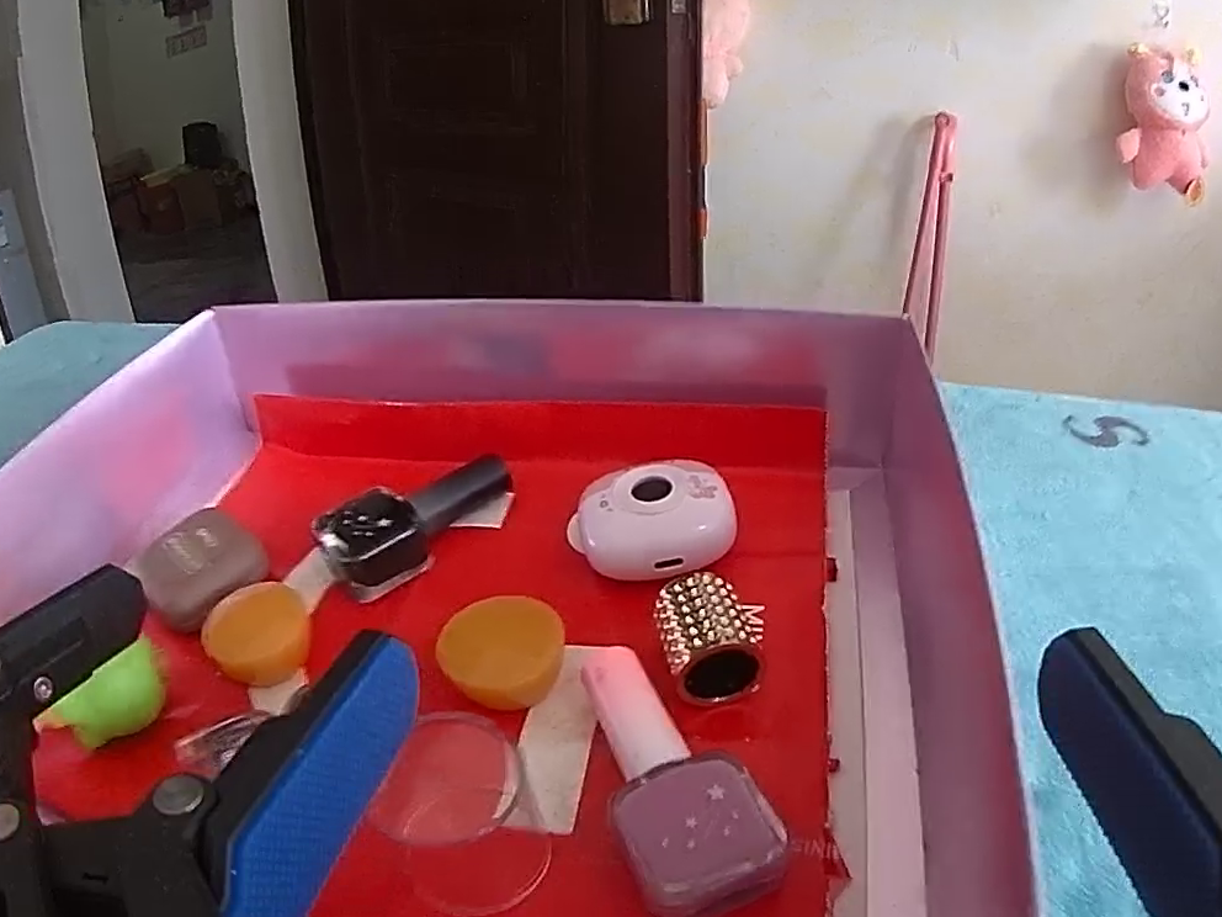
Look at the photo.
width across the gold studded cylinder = 27 millimetres
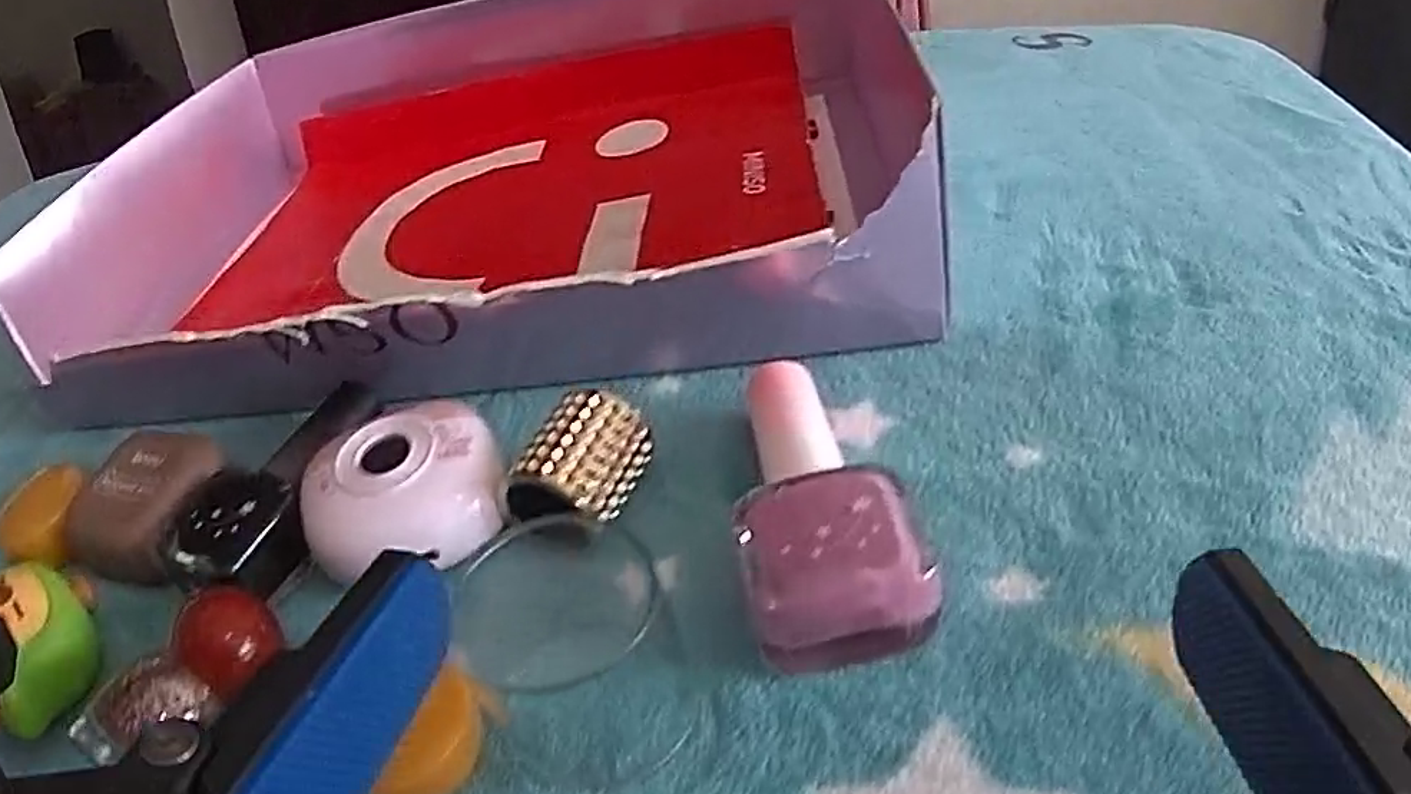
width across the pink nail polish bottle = 32 millimetres
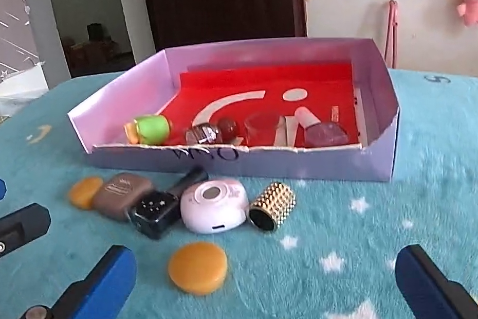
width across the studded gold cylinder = 24 millimetres
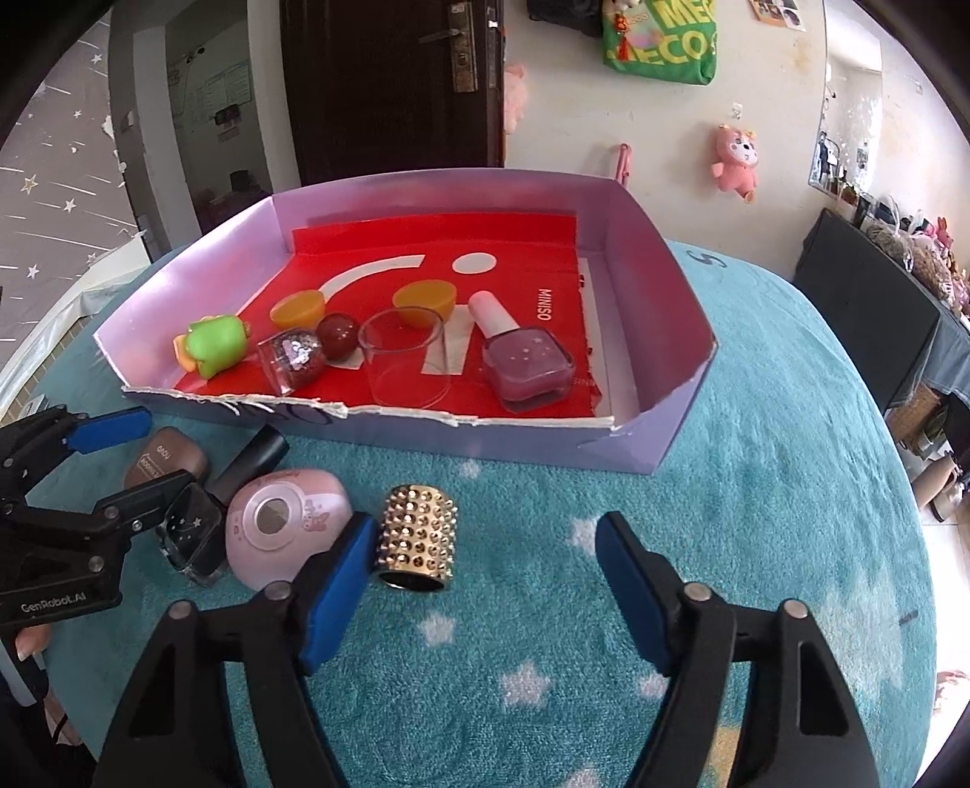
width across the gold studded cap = 24 millimetres
